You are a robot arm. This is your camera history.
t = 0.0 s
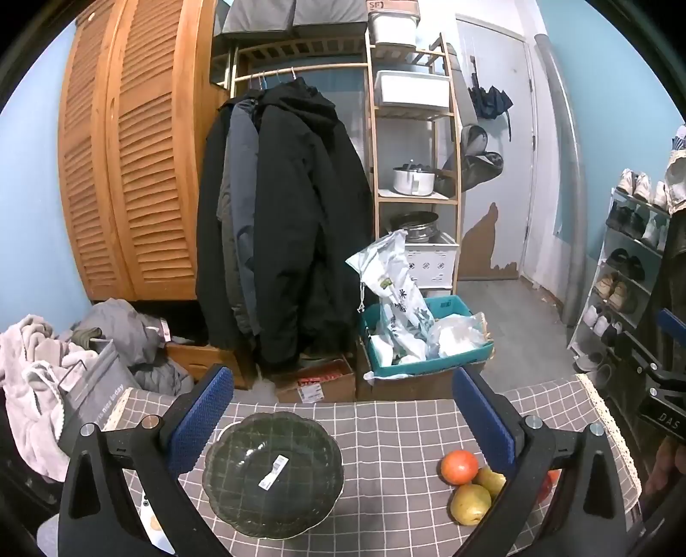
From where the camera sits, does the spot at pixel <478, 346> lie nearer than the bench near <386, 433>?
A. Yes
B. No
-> B
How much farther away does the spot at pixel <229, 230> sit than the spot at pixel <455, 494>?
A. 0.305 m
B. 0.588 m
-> A
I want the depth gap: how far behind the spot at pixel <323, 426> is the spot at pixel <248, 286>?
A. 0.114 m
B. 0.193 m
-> B
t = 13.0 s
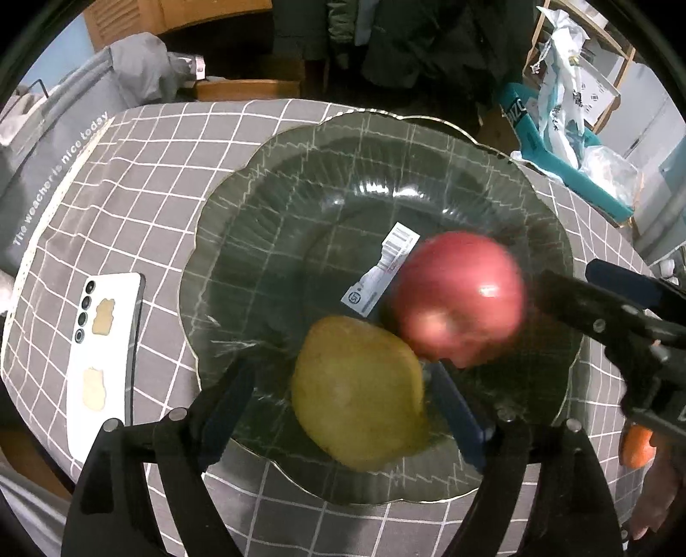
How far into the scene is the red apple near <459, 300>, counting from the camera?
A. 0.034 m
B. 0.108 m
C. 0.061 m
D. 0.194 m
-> B
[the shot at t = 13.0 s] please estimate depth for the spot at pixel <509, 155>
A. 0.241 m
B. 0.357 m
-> B
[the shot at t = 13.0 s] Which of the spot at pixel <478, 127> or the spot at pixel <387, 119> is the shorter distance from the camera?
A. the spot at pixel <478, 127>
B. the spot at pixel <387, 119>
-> B
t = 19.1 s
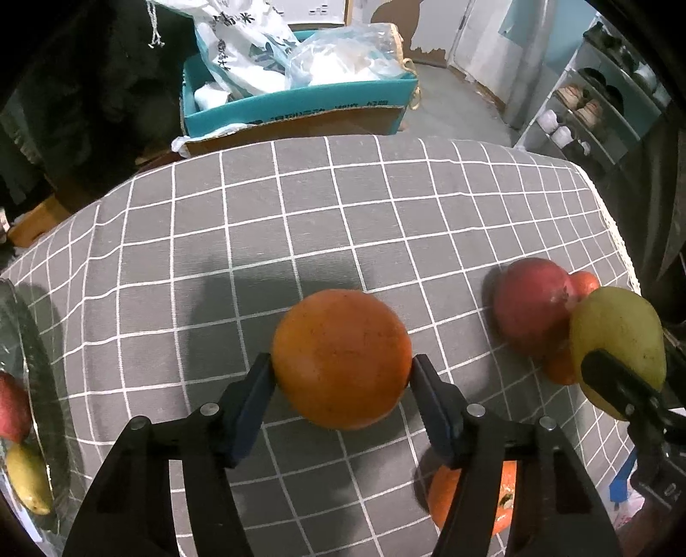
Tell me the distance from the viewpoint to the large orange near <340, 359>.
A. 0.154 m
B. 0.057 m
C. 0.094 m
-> C
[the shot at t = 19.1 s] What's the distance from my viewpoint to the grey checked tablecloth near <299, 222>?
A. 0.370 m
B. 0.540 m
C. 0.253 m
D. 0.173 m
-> D
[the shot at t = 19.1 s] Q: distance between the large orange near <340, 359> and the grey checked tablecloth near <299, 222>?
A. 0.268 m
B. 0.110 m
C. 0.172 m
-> B
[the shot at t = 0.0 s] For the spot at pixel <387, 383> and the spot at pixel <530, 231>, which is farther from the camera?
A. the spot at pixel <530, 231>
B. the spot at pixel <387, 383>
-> A
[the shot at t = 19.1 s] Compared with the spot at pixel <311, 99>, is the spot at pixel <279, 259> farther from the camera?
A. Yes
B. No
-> B
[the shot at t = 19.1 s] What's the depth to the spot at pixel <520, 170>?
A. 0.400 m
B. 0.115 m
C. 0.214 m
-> C
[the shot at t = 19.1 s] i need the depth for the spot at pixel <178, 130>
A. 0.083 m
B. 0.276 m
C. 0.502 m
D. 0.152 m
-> C
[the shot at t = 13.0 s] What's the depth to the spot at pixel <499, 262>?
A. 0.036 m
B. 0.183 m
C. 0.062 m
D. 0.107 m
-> D
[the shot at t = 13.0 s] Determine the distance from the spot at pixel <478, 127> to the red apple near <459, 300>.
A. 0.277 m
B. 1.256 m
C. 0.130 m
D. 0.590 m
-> D
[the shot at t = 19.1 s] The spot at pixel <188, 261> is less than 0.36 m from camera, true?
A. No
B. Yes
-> B
